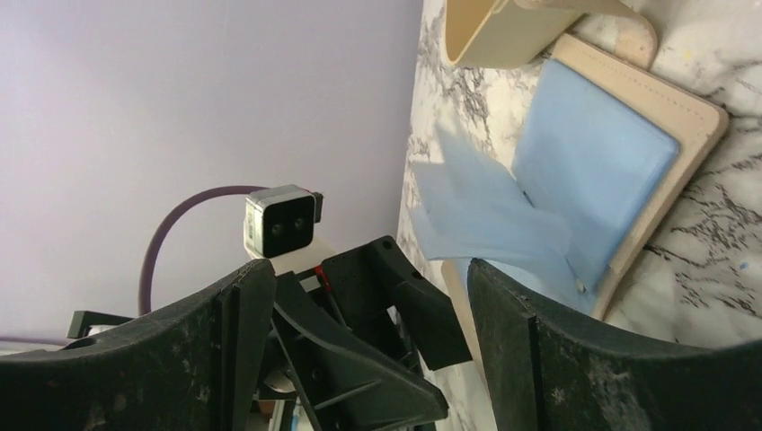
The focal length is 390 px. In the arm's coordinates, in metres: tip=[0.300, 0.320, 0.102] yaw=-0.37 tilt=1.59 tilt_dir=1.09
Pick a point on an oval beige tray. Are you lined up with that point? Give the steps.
Oval beige tray: pixel (490, 36)
Spot straight below the gripper: (570, 285)
Offset right in the image ≈ 0.061 m, ignoring height (the point only appears left of the landing spot because of the viewpoint)
Offset up in the image ≈ 0.094 m
Image right, in the arm's axes = (cos(yaw), sin(yaw)) = (cos(-0.37), sin(-0.37)) = (0.932, -0.362)
Image up, in the arm's axes = (-sin(yaw), cos(yaw)) = (0.362, 0.932)
Move = offset right · image right + offset up · image up = 0.061 · (0.932, -0.362) + 0.094 · (0.362, 0.932) = (0.091, 0.066) m
Goal = tip + move = (0.300, 0.320) + (0.091, 0.066) = (0.391, 0.386) m
Distance to move = √(0.091² + 0.066²) = 0.112 m
Lined up (within 0.02 m)? 0.112 ≥ 0.02, so no
